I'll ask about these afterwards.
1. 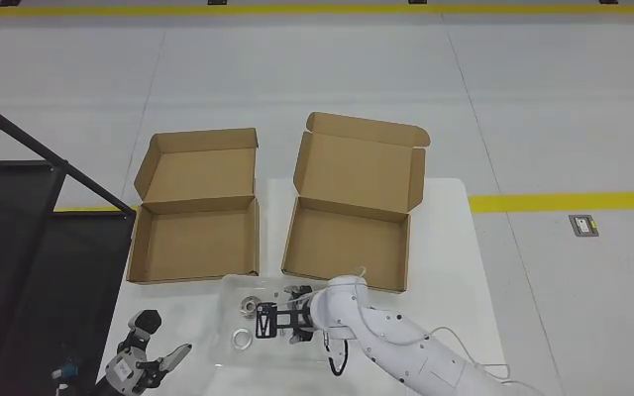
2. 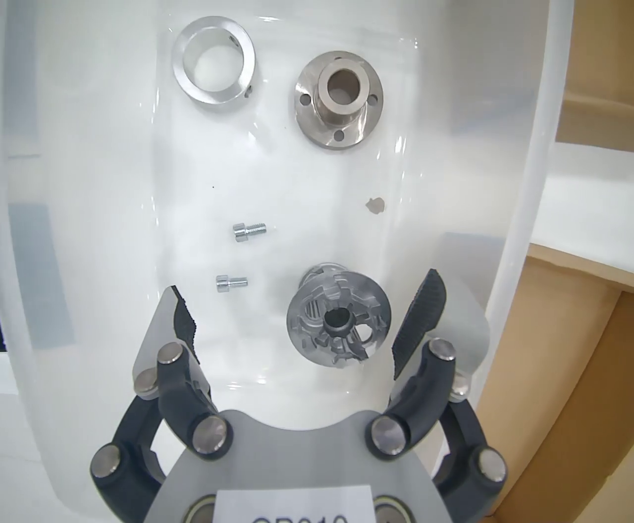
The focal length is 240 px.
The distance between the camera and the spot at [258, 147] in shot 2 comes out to 0.168 metres.
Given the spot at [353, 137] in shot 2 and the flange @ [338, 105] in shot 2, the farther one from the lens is the spot at [353, 137] in shot 2.
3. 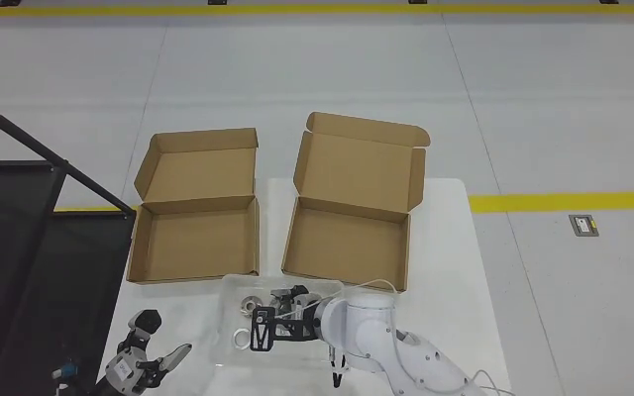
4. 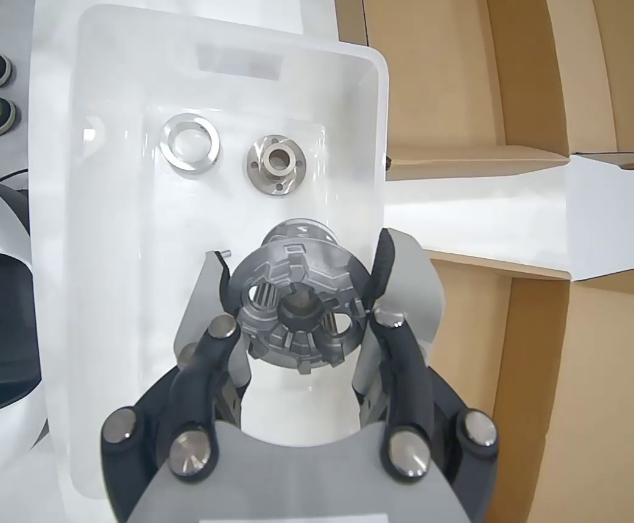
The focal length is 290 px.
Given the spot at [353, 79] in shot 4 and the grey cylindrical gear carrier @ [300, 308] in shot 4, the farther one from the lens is the spot at [353, 79] in shot 4.
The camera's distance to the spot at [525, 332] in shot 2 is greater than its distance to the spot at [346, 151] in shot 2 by 0.036 metres.
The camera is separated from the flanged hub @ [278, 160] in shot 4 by 0.275 metres.
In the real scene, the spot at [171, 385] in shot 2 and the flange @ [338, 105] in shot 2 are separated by 0.157 metres, point to point.
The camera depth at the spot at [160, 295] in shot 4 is 0.262 metres.
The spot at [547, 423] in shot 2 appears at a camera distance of 0.220 metres.
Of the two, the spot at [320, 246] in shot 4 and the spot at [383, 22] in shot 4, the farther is the spot at [383, 22] in shot 4.
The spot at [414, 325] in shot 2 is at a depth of 0.091 metres.
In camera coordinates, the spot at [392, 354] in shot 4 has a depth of 0.078 metres.
